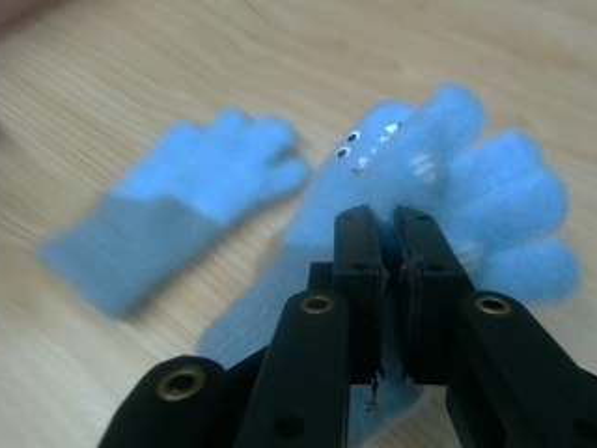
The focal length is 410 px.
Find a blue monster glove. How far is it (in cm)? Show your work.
Position in the image: (219, 168)
Endpoints: (68, 280), (282, 121)
Apparent size = sqrt((282 - 68)**2 + (280 - 121)**2) = 267 px
Real size ~ 12.9 cm
Distance from the camera = focal length * real size / apparent size = 410 * 12.9 / 267 = 19.8 cm
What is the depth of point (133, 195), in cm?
20.4
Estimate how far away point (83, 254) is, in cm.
18.1
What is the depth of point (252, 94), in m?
0.25
